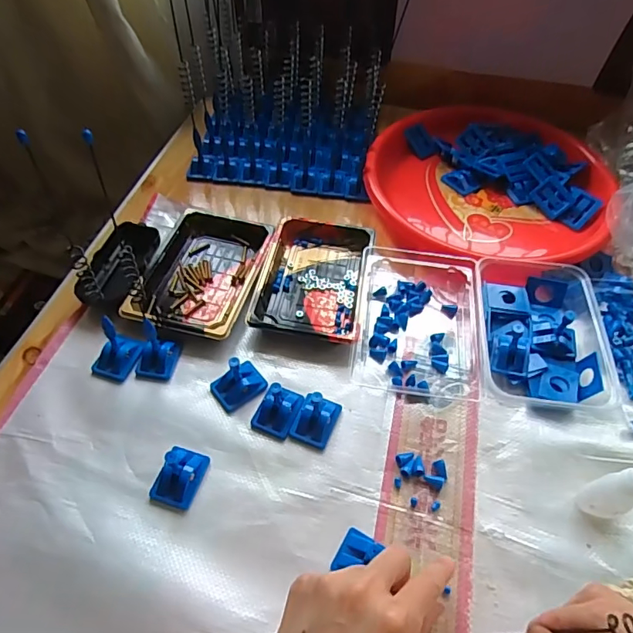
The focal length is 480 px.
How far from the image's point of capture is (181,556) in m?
0.356

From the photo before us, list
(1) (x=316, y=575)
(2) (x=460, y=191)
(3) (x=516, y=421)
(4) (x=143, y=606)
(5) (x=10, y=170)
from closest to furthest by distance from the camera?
(1) (x=316, y=575) < (4) (x=143, y=606) < (3) (x=516, y=421) < (2) (x=460, y=191) < (5) (x=10, y=170)

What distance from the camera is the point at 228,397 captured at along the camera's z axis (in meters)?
0.436

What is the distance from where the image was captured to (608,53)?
25.45 inches

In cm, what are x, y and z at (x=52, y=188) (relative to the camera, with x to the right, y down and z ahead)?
(-55.2, -26.7, 101.0)

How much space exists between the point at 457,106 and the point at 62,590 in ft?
2.335

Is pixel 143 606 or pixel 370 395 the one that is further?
pixel 370 395

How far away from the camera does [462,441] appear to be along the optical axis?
0.419 m

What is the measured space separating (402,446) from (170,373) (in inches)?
8.74

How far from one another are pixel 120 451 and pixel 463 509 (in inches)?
11.23

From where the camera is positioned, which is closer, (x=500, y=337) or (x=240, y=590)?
(x=240, y=590)

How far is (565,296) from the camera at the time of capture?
0.507 meters

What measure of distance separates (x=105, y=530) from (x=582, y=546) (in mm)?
361

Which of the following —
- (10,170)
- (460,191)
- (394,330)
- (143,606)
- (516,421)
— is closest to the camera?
(143,606)

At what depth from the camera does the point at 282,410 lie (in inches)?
16.51

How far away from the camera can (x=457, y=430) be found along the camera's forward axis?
0.426 metres

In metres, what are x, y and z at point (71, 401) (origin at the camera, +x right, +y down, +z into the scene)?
(-0.220, 0.077, 0.435)

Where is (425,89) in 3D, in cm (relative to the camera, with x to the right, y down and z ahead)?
(16.3, -33.9, 72.3)

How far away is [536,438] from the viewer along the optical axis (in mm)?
425

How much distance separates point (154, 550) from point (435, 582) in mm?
202

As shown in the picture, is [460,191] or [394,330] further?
[460,191]

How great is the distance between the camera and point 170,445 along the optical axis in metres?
0.415

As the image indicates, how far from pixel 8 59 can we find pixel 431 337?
772mm
